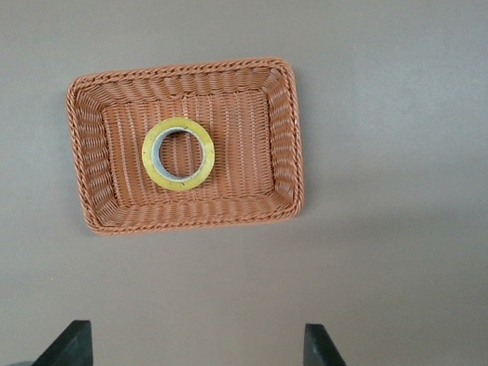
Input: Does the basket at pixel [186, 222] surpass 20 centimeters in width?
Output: Yes
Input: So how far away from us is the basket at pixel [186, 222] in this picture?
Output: Roughly 56.7 centimeters from the viewpoint.
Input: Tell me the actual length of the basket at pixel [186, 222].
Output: Best guess, 34.3 centimeters.
